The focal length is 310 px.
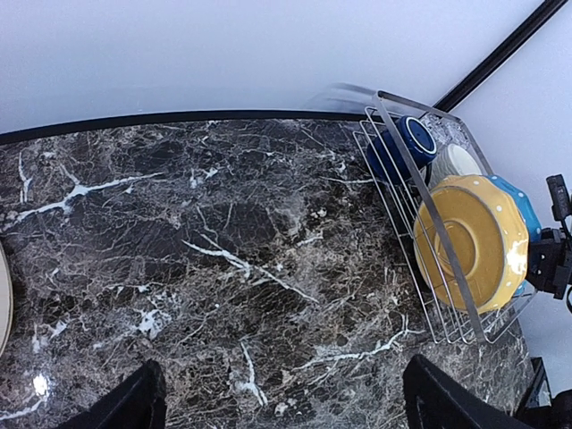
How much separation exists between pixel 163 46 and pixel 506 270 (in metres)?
0.470

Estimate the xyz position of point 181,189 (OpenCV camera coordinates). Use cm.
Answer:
(-11.3, -3.1, 34.5)

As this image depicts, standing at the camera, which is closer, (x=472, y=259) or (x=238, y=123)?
(x=472, y=259)

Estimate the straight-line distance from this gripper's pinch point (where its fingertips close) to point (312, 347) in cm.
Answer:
25.3

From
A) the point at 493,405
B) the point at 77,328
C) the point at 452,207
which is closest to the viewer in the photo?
the point at 77,328

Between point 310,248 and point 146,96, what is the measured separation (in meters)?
0.293

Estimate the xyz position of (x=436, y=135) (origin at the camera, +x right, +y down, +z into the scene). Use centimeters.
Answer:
(27.0, -13.6, 46.5)

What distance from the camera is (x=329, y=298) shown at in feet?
1.189

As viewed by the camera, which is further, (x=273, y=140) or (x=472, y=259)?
(x=273, y=140)

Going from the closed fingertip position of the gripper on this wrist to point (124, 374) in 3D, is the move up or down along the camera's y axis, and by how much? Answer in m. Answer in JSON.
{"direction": "down", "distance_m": 0.092}

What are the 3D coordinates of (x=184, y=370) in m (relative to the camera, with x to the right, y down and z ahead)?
(-0.090, 0.148, 0.258)

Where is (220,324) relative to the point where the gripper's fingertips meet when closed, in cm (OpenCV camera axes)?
(-6.1, 5.7, 20.2)

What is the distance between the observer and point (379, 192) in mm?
497

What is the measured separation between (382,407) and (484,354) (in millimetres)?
283

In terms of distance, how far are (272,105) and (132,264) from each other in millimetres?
332

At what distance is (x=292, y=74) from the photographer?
1.432ft

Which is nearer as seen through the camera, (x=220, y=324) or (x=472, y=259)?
(x=220, y=324)

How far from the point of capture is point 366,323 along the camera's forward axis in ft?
1.211

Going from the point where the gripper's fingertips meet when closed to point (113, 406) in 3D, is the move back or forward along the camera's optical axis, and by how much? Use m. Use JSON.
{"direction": "back", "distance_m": 0.031}

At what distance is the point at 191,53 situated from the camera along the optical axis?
1.078 feet

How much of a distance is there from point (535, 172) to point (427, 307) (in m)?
0.456

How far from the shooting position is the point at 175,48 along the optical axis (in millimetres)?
312

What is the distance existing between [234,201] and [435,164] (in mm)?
342

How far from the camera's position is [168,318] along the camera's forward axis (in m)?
0.275

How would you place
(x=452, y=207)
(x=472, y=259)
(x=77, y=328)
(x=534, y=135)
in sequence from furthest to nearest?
1. (x=534, y=135)
2. (x=452, y=207)
3. (x=472, y=259)
4. (x=77, y=328)

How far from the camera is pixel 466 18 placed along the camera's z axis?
1.351 ft

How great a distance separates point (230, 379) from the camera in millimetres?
271
